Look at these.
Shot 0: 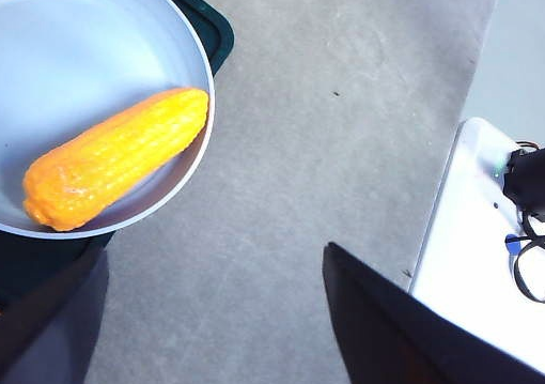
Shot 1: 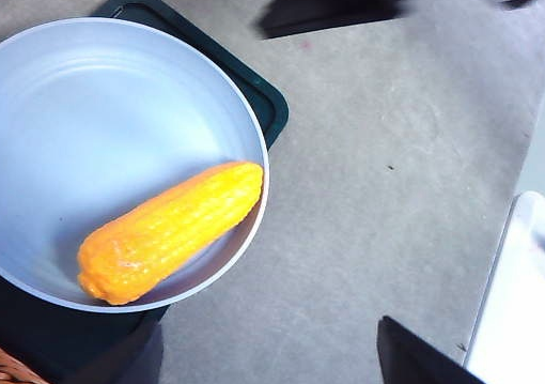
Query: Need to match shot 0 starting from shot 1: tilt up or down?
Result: Down
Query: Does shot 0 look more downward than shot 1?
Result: Yes
